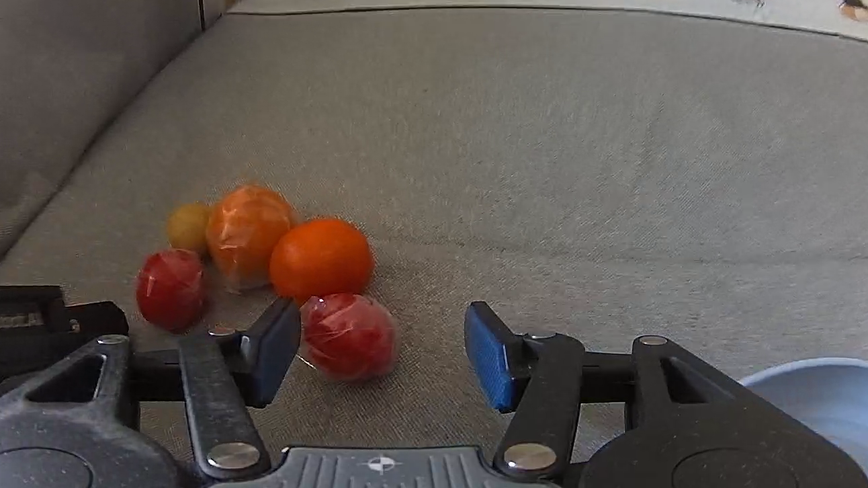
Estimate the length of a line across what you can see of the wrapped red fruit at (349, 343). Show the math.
True size ≈ 3.0 cm
Opposite edges: (349, 294), (349, 381)
Size in pixels = 381 − 294 = 87 px
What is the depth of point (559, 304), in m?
0.18
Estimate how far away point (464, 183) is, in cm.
23.0
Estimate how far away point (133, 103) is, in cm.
30.3
